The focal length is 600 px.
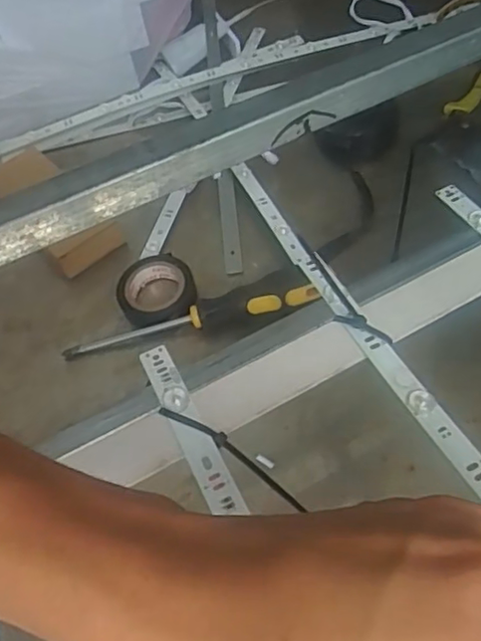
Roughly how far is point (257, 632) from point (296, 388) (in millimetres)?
164

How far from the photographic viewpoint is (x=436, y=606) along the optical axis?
143 millimetres

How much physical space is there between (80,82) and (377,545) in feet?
1.932

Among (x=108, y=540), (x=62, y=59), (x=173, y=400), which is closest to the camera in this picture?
(x=108, y=540)

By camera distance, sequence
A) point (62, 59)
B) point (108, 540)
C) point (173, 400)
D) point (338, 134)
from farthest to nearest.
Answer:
1. point (62, 59)
2. point (338, 134)
3. point (173, 400)
4. point (108, 540)

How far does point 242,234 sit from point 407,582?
14.92 inches

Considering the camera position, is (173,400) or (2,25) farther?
(2,25)

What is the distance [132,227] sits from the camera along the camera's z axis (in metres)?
0.518

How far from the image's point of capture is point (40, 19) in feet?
1.847

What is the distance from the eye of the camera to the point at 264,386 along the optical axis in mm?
306

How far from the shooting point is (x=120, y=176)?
0.852ft

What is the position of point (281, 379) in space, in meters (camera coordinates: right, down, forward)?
(0.021, 0.029, 0.307)

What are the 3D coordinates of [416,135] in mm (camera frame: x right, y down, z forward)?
(163, -170, 535)

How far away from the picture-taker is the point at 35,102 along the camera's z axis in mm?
614

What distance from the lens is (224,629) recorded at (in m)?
0.148

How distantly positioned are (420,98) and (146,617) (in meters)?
0.526

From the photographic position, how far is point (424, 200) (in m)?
0.485

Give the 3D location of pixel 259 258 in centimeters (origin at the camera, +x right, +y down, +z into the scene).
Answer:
(1.6, -5.1, 48.5)

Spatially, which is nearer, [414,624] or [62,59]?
[414,624]

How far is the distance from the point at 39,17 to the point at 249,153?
404mm

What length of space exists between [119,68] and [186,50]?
7.8cm

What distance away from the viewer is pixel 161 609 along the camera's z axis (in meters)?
0.152

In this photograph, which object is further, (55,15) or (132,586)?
(55,15)
